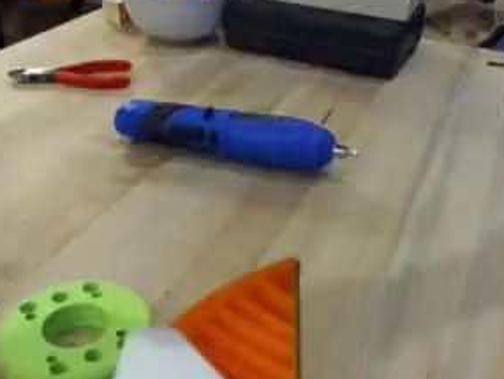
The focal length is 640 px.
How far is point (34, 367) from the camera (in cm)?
34.9
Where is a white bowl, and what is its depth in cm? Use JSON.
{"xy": [177, 18], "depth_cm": 80.3}
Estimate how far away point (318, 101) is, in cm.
72.3
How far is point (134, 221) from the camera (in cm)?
50.5
